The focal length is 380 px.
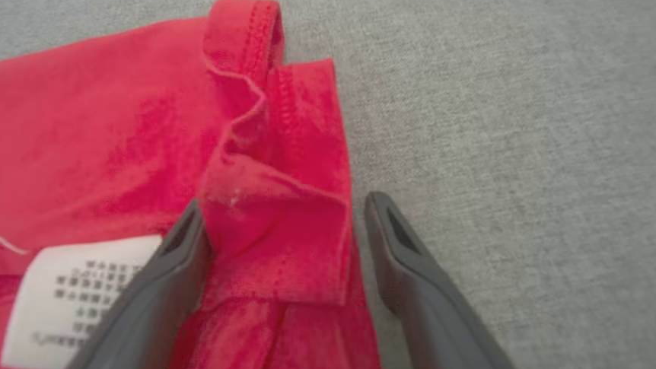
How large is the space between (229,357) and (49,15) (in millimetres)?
189

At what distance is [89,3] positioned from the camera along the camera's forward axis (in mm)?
173

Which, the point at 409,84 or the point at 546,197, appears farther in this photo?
the point at 409,84

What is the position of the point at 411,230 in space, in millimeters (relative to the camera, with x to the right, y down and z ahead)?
(20, 11, 91)

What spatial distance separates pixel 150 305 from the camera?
0.069m

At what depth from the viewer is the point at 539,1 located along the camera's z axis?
5.42 inches

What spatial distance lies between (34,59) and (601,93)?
0.633 feet

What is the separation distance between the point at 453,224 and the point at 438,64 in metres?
0.056

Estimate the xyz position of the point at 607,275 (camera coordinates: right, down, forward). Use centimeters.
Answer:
(6.4, 2.1, 8.9)

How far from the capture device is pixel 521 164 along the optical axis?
0.104m

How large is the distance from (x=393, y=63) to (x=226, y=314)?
94mm

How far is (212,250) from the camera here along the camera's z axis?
92 millimetres

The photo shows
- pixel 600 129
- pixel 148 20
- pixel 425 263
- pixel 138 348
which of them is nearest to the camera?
pixel 138 348

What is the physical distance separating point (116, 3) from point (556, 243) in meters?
0.197

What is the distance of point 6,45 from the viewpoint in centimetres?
16.0

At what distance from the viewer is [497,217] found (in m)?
0.098

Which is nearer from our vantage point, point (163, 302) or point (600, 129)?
point (163, 302)

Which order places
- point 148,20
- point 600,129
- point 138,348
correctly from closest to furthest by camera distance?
1. point 138,348
2. point 600,129
3. point 148,20

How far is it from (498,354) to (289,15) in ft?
0.436

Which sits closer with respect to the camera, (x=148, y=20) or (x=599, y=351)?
(x=599, y=351)

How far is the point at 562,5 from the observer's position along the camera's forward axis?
0.136 m

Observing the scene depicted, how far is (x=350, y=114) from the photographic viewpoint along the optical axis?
4.66 inches

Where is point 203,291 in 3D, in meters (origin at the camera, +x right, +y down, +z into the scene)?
(-0.030, 0.026, 0.088)
